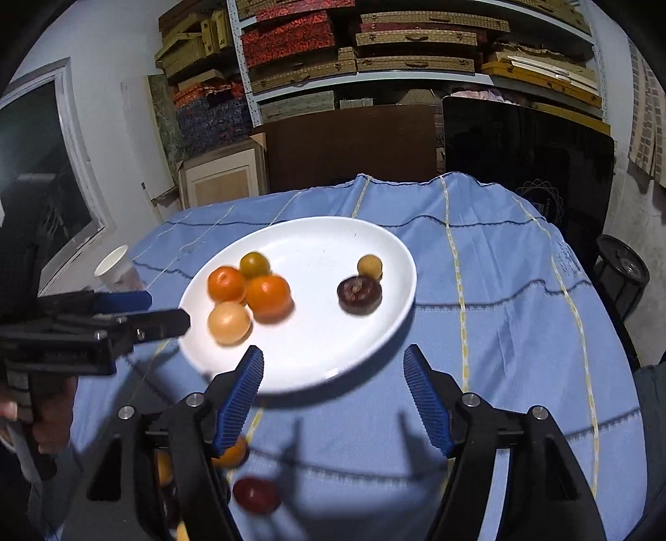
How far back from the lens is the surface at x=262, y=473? It's about 14.5cm away.
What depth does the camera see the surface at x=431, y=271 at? It's about 28.1cm away.
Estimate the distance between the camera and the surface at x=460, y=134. It's 83.9cm away.
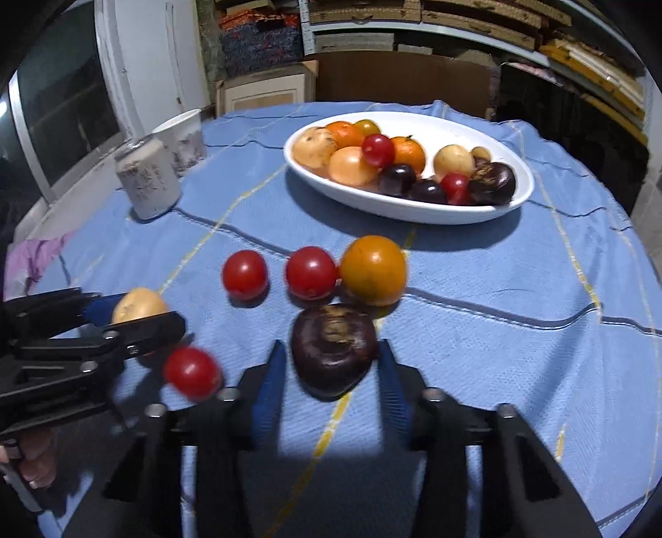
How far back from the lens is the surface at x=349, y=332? It's about 11.4cm away.
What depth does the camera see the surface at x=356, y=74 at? It's about 91.0cm away.
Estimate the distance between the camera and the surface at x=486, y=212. It's 14.2cm away.
